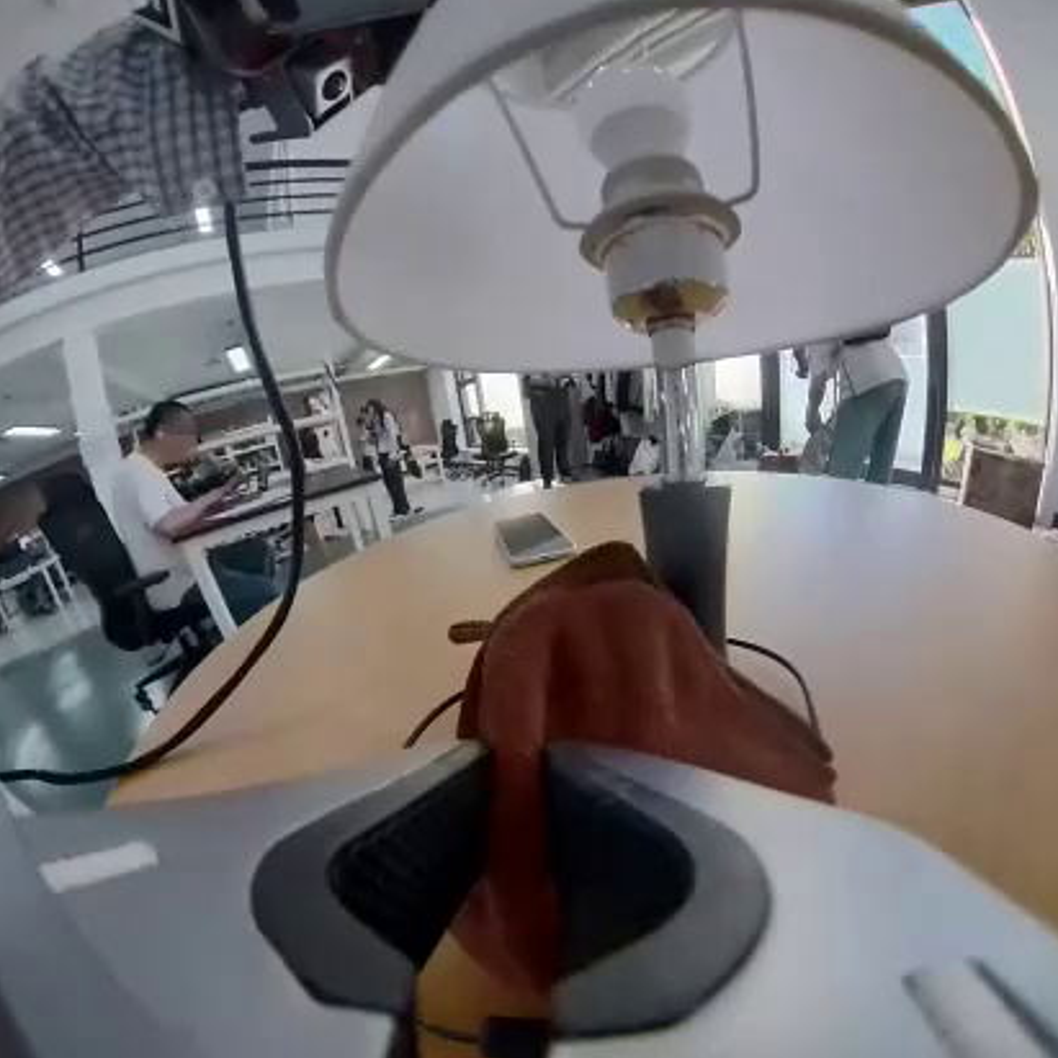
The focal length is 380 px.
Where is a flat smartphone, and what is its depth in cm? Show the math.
Position in the image: (536, 536)
Endpoints: (501, 545), (564, 533)
Span in pixels = sqrt((564 - 501)**2 + (545 - 533)**2) = 64 px
Real span ~ 8.1 cm
Distance from the camera = focal length * real span / span in pixels = 380 * 8.1 / 64 = 48.1 cm
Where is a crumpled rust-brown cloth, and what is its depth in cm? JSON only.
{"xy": [606, 662], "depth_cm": 11.3}
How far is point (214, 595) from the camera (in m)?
1.186
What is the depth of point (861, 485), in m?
0.527
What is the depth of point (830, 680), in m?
0.193
